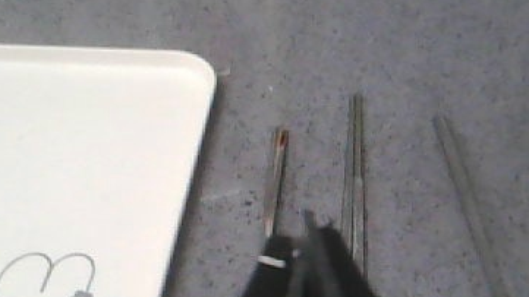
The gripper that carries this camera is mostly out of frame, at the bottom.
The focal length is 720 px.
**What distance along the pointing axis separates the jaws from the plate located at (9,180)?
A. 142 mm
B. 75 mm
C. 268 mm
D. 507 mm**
C.

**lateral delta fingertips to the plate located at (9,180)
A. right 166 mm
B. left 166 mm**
B.

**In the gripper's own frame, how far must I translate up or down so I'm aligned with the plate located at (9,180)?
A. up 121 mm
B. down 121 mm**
B.

